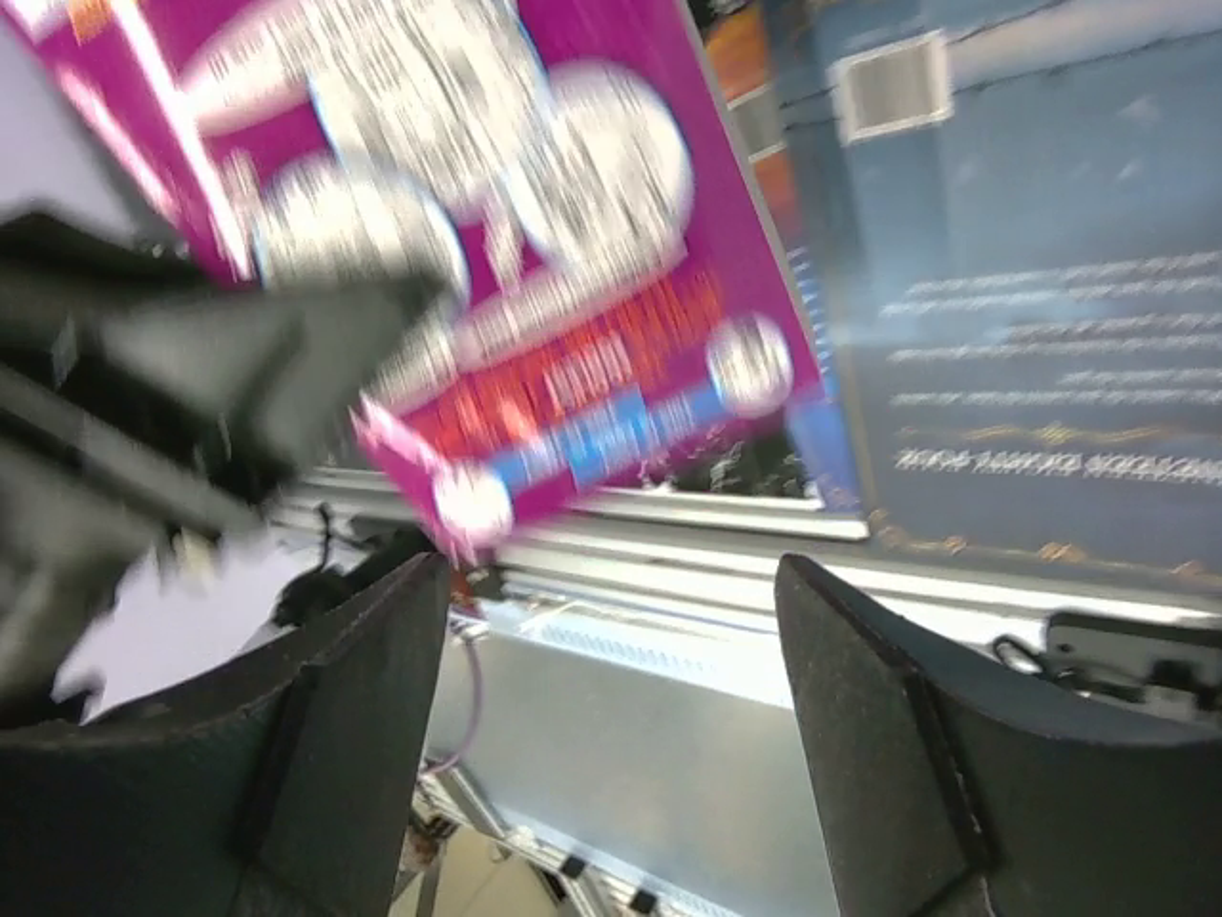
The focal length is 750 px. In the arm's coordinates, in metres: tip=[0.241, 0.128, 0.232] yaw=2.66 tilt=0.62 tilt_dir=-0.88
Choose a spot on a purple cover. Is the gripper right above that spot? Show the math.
Purple cover: pixel (531, 151)
Spot straight below the gripper: (767, 396)
Error right in the picture ~ -0.054 m
Error up in the picture ~ 0.061 m
Picture right, in the arm's axes = (cos(yaw), sin(yaw)) = (cos(2.66), sin(2.66)) = (-0.886, 0.463)
Picture up, in the arm's axes = (-sin(yaw), cos(yaw)) = (-0.463, -0.886)
Move = error right * picture right + error up * picture up = -0.054 * (-0.886, 0.463) + 0.061 * (-0.463, -0.886) = (0.020, -0.079) m
Goal = tip + move = (0.241, 0.128) + (0.020, -0.079) = (0.261, 0.049) m
Distance to move = sqrt(0.020**2 + (-0.079)**2) = 0.081 m
Lined up (within 0.02 m)? 0.081 >= 0.02, so no
